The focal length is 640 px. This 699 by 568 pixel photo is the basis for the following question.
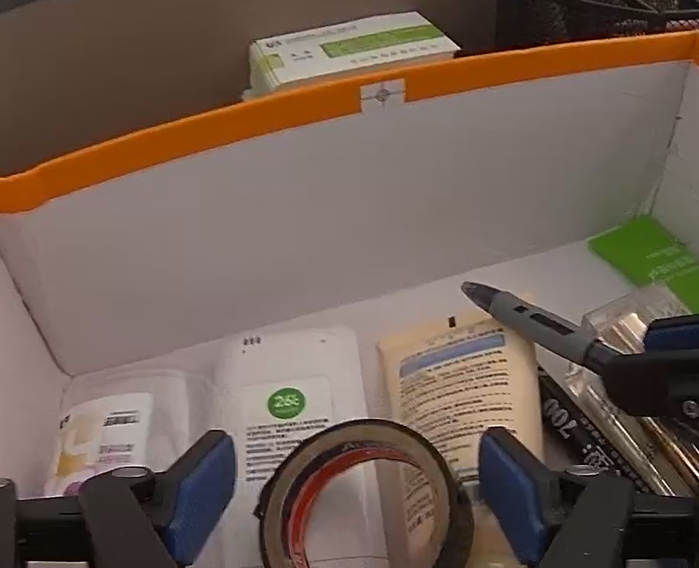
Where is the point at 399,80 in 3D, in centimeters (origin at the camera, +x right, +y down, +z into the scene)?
(1.6, -6.6, 20.0)

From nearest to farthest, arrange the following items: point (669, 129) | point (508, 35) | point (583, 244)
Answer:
point (669, 129) < point (583, 244) < point (508, 35)

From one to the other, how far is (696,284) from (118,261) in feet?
0.755

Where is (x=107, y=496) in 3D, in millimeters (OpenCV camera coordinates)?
(-38, 33, 91)

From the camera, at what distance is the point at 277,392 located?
214mm

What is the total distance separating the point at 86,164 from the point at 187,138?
0.108ft

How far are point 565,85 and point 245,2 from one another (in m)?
0.165

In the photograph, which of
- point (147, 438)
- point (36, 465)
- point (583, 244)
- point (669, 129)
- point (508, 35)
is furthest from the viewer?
point (508, 35)

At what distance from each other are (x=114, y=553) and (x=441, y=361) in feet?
0.502

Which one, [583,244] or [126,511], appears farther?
[583,244]

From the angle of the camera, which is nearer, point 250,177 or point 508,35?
point 250,177

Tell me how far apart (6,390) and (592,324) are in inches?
7.56

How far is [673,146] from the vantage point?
257 millimetres

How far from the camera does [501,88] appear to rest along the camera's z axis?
0.213m

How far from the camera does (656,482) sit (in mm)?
181

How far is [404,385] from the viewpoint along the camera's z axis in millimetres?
216

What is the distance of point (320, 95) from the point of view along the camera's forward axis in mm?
196

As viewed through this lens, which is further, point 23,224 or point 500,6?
point 500,6

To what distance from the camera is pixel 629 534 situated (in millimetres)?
86

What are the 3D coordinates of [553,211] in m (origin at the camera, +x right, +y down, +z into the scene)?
(0.088, -0.031, 0.265)

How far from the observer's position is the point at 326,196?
0.222 m

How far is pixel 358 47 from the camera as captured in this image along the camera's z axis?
29.7 cm

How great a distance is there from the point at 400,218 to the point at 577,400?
9.4 cm
